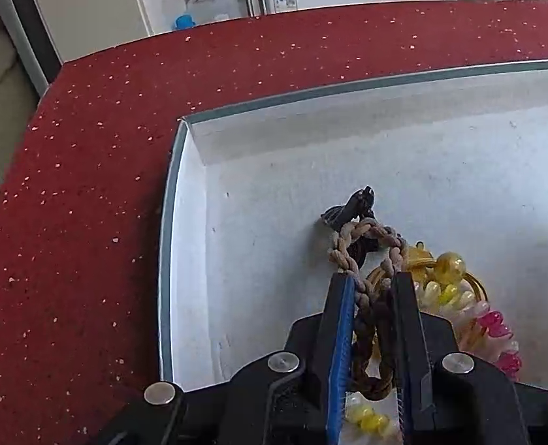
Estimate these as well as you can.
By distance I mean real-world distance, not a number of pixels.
<question>Based on this photo, what's the distance between point (387, 146) and point (447, 216)?</question>
<answer>about 5.4 centimeters</answer>
<question>Does point (535, 369) lie farther from the camera than point (447, 216)? (Y/N)</question>
<answer>N</answer>
<question>What's the depth to point (80, 27)?</question>
<answer>about 79.7 centimeters</answer>
<question>What depth does the camera see point (82, 367) at?</question>
<answer>about 17.5 centimeters</answer>
<question>Report the depth value at point (56, 111).</question>
<answer>about 30.5 centimeters</answer>
<question>Point (253, 327) — depth?</question>
<answer>about 16.7 centimeters</answer>
